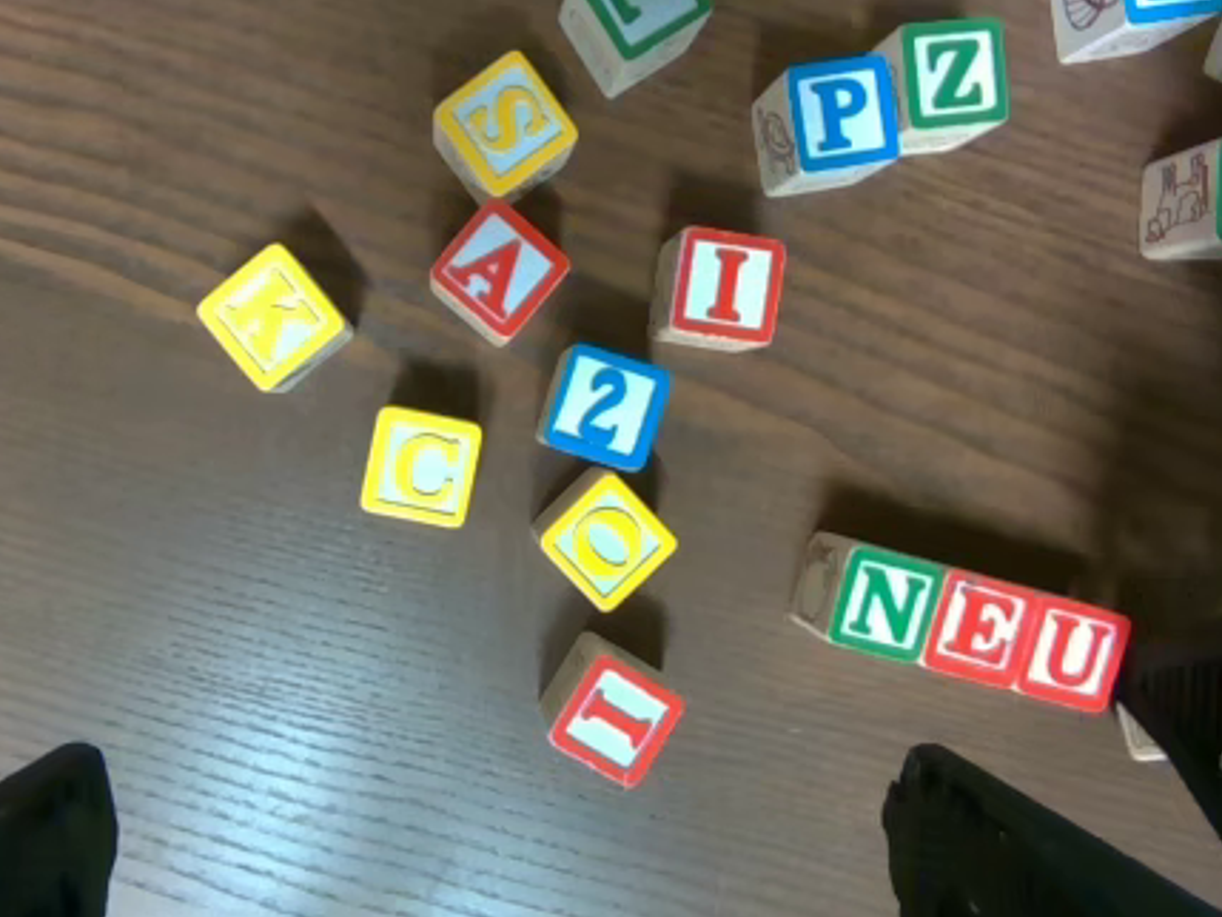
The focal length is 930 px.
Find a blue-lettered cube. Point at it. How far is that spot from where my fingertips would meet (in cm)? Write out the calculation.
Where the fingertips would meet: pixel (483, 800), depth: about 9.5 cm
Blue-lettered cube: pixel (611, 388), depth: about 25.9 cm
Ahead = object depth - fingertip depth = 25.9 - 9.5 = 16.4 cm
Right of the fingertips: about 3.4 cm
Down from the fingertips: about -5.7 cm
Straight-line distance = sqrt(ahead^2 + right^2 + down^2) = sqrt(16.4^2 + 3.4^2 + (-5.7)^2) = 17.7 cm
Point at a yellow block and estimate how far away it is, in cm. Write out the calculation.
Position in the image: (425, 445)
Opposite edges: (372, 457), (475, 479)
Size in pixels = sqrt((475 - 372)^2 + (479 - 457)^2) = 105 px
Physical size: about 2.9 cm
Depth = focal length * physical size / size in pixels = 930 * 2.9 / 105 = 25.7 cm
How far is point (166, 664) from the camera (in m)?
0.29
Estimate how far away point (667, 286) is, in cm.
26.9
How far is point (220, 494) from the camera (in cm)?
28.5
